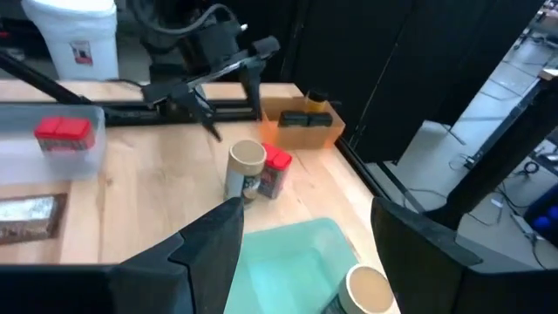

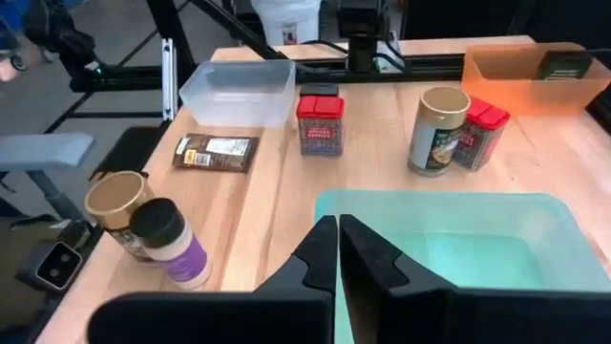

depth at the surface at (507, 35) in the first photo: 2.17 metres
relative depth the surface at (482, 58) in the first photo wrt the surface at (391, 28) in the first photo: 0.96 metres
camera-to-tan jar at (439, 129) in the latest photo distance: 0.37 metres
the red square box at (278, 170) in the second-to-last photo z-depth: 0.48 metres
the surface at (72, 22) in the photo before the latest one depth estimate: 1.59 metres
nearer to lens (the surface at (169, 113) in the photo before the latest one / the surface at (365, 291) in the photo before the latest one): the surface at (365, 291) in the photo before the latest one
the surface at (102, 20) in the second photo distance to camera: 3.06 metres
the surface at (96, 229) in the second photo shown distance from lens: 0.42 metres
